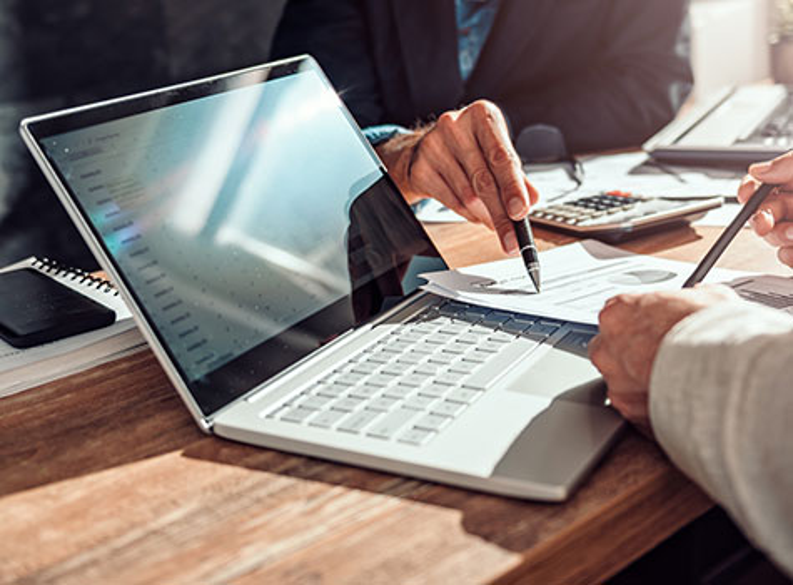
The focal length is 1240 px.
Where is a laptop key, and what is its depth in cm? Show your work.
Position in the image: (500, 363)
Edges: (464, 386), (535, 341)
Apparent span = √((535 - 464)² + (386 - 341)²) = 84 px
Real span ≈ 5.1 cm
Distance = focal length · real span / apparent span = 1240 · 5.1 / 84 = 75.3 cm
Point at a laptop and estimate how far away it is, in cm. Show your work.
Position in the image: (316, 288)
Edges: (60, 112), (576, 483)
Apparent span = √((576 - 60)² + (483 - 112)²) = 636 px
Real span ≈ 39.7 cm
Distance = focal length · real span / apparent span = 1240 · 39.7 / 636 = 77.4 cm
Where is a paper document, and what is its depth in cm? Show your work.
Position in the image: (566, 279)
Edges: (426, 289), (747, 273)
Apparent span = √((747 - 426)² + (289 - 273)²) = 321 px
Real span ≈ 23.2 cm
Distance = focal length · real span / apparent span = 1240 · 23.2 / 321 = 89.6 cm
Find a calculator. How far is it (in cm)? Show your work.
Position in the image: (618, 213)
Edges: (530, 216), (720, 204)
Apparent span = √((720 - 530)² + (216 - 204)²) = 190 px
Real span ≈ 15.9 cm
Distance = focal length · real span / apparent span = 1240 · 15.9 / 190 = 103.8 cm
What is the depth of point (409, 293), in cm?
88.0
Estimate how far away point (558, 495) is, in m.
0.639
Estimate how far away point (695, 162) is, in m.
1.275
